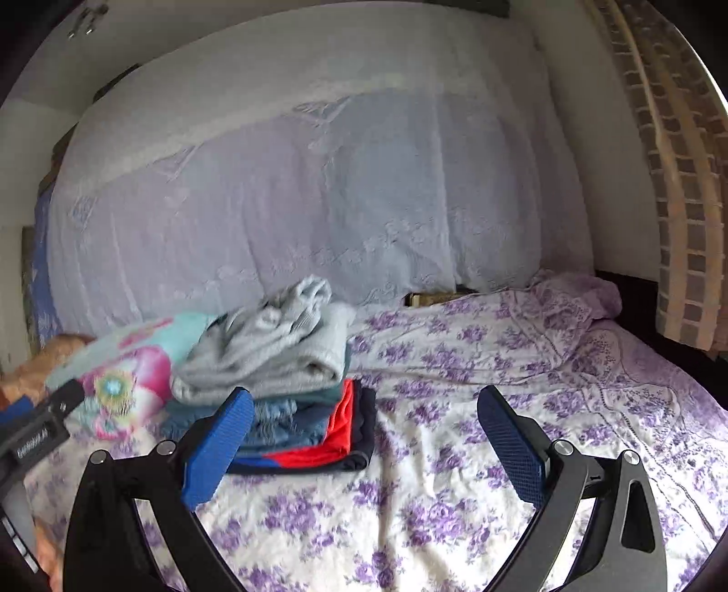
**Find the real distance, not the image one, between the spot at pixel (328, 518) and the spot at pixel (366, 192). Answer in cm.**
59.2 centimetres

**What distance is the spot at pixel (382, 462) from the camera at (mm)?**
318 millimetres

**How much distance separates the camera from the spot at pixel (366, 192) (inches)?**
22.9 inches

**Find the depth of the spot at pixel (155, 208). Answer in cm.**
60.2 centimetres

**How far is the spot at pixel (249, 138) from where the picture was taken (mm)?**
587 millimetres

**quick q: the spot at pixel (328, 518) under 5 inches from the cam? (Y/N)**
N

